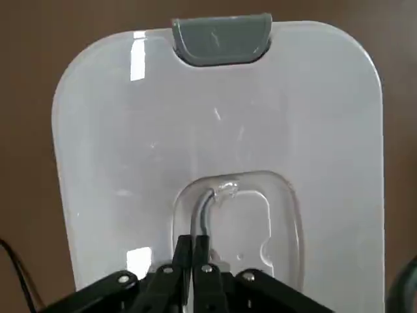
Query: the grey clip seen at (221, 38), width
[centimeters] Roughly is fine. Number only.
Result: 3
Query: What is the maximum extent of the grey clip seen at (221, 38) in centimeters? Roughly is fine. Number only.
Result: 6
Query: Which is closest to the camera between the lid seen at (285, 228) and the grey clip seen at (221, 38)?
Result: grey clip
